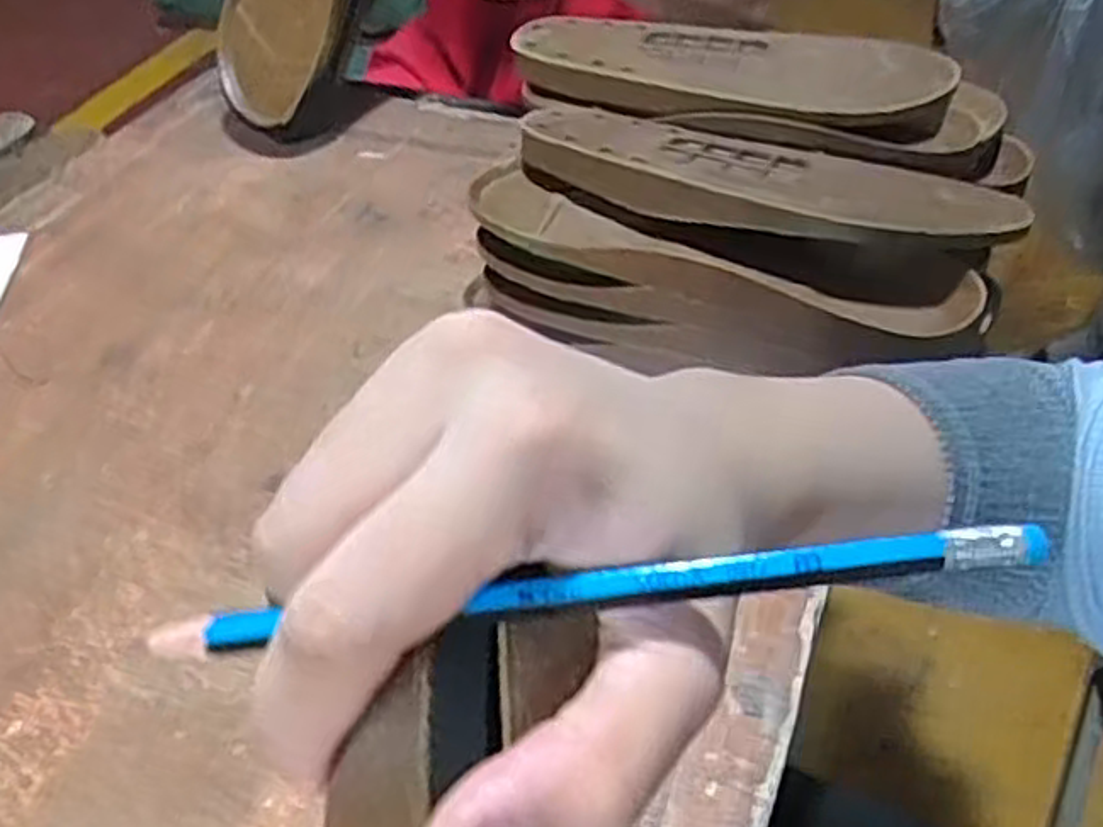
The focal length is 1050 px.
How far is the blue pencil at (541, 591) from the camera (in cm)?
17.7
